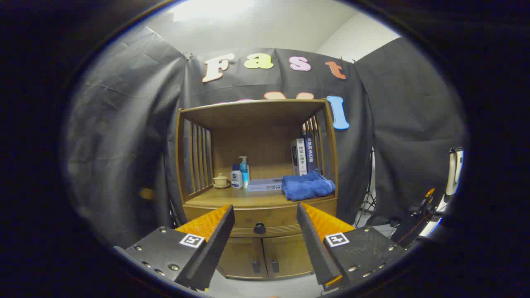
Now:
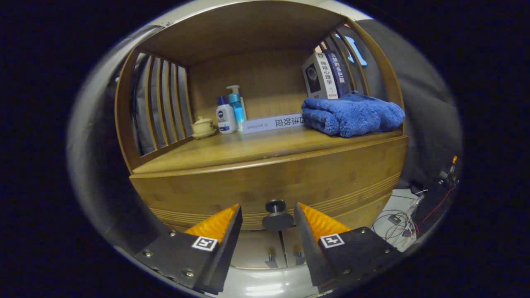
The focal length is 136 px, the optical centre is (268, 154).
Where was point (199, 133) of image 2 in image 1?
[219, 185]
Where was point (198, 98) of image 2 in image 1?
[218, 159]
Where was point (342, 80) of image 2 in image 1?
[311, 160]
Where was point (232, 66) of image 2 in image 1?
[243, 137]
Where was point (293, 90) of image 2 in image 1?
[282, 161]
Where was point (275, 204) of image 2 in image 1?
[259, 224]
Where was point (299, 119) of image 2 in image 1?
[280, 186]
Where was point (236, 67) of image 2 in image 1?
[246, 138]
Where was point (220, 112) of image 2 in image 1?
[234, 175]
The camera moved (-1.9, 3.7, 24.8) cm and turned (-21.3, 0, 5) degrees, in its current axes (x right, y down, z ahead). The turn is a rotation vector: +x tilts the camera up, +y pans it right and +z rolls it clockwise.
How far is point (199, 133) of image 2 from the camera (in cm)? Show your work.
Match in image 1: (219, 185)
Lens distortion: too large to triangulate
Depth: about 36.2 cm
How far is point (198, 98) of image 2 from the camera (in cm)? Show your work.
Match in image 1: (218, 159)
Lens distortion: too large to triangulate
Depth: about 44.7 cm
